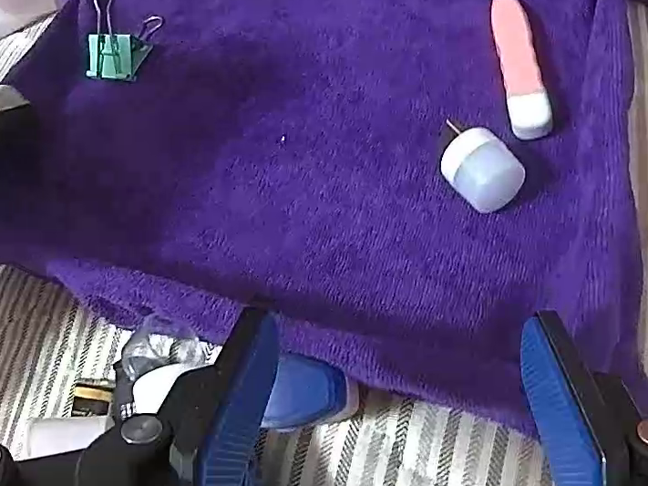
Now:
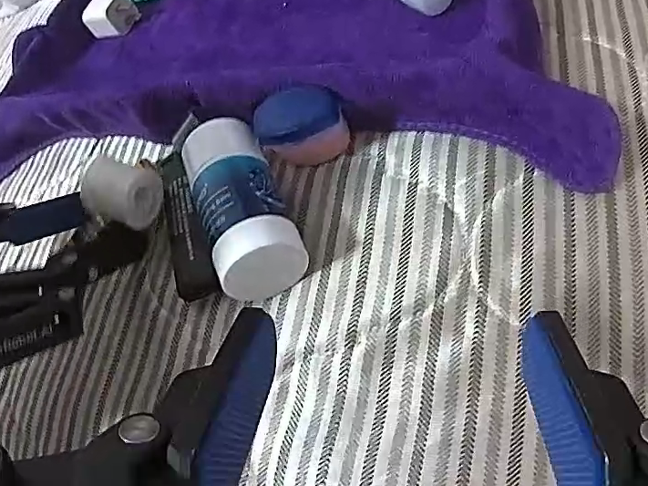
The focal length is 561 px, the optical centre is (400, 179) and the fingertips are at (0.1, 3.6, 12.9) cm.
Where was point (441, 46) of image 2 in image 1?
[497, 271]
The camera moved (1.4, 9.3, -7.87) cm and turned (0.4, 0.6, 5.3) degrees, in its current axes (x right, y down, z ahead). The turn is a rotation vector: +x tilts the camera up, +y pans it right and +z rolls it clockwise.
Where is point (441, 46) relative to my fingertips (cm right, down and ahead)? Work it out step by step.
In image 1: (497, 271)
Lens distortion: small
Without the rotation = (497, 271) rotated by (-0.4, -0.6, -5.3) degrees = (499, 266)
Parallax in y = 266 - 46 = 220 px
Pixels from centre = 266 - 179 = 87 px
Depth = (focal length × move down - pixels from centre × move ahead) / parallax = (561 × 9.3 - 87 × (-7.87)) / 220 = (5217.3 - (-684.69)) / 220 = 5901.99 / 220 = 26.8 cm
Right of the camera ≈ 2.0 cm
Down from the camera ≈ -6.5 cm
Offset = (right, down, depth) - fingertips = (2.0, -6.5, 26.8) - (0.1, 3.6, 12.9) = (1.9, -10.1, 13.9) cm
If I closed now, would that point be between the fingertips? no
